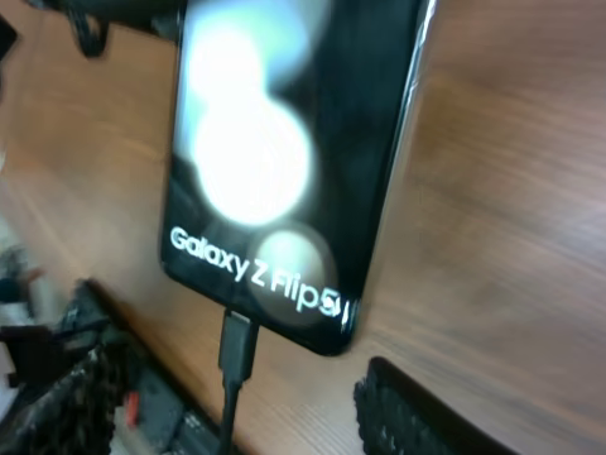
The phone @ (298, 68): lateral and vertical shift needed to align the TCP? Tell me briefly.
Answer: Roughly 0.012m to the right and 0.065m up.
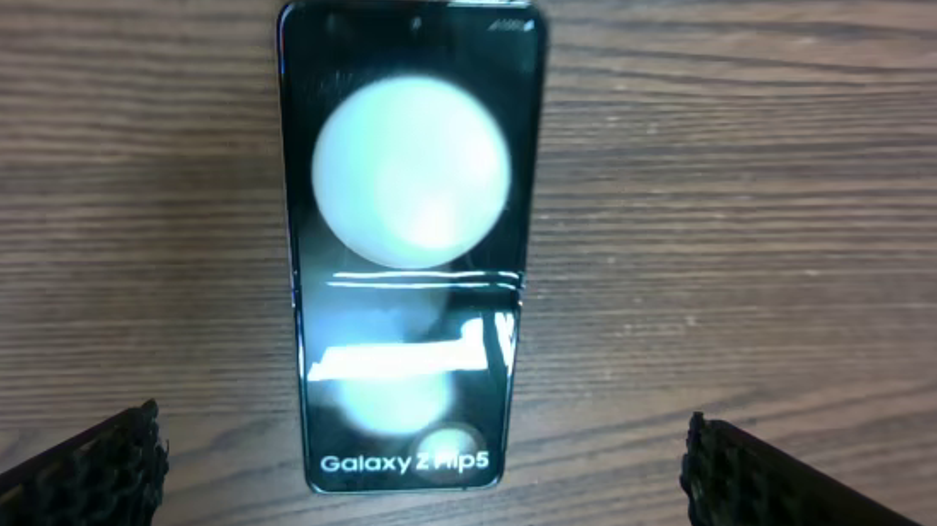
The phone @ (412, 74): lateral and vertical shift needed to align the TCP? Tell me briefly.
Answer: Roughly 0.004m to the left and 0.049m up.
